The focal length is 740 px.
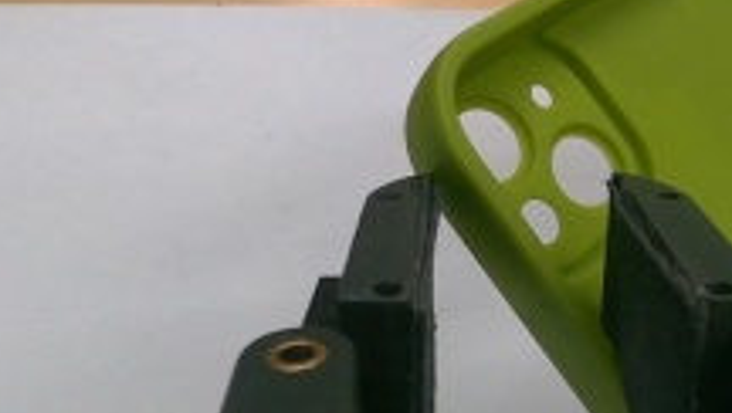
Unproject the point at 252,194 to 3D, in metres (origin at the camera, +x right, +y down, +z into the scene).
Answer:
(-0.041, -0.005, 0.278)

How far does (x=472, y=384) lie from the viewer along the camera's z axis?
0.733ft

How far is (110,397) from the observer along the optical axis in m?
0.21

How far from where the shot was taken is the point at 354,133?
0.32m

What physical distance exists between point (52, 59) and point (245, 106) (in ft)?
0.28

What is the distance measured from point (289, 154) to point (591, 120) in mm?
194

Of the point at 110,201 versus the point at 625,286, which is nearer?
the point at 625,286

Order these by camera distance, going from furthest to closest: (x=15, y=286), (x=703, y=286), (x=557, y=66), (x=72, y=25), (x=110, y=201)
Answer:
(x=72, y=25)
(x=110, y=201)
(x=15, y=286)
(x=557, y=66)
(x=703, y=286)

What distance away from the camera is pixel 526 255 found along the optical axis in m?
0.10

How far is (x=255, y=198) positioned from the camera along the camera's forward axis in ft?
0.91

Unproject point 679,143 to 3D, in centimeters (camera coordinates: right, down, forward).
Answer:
(5.6, -1.1, 12.7)

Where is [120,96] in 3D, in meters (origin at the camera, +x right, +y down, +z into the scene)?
(-0.099, -0.045, 0.313)

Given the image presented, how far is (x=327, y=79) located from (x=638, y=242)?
27.8 centimetres

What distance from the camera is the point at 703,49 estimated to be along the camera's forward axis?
0.14 m

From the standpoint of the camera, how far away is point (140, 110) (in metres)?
0.31

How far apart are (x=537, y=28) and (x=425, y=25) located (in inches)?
11.69

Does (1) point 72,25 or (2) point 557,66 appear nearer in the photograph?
(2) point 557,66

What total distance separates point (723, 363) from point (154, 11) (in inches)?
13.73

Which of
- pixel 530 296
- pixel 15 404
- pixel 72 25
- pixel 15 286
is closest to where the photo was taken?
pixel 530 296

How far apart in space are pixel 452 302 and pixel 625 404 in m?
0.16

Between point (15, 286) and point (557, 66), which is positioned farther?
point (15, 286)

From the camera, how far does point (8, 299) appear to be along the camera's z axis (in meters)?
0.23

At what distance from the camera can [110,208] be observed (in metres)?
0.26
